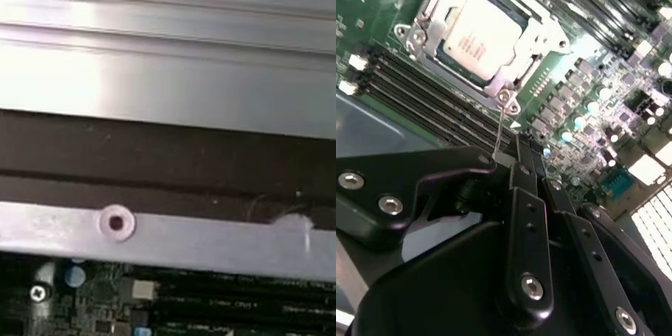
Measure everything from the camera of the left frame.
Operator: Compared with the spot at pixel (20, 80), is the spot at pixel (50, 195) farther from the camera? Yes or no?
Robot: No
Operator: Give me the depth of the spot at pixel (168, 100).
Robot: 248 mm
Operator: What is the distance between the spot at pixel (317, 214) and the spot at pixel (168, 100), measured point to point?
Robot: 177 mm
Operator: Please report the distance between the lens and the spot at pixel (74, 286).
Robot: 219 mm
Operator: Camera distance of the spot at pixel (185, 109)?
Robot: 247 mm
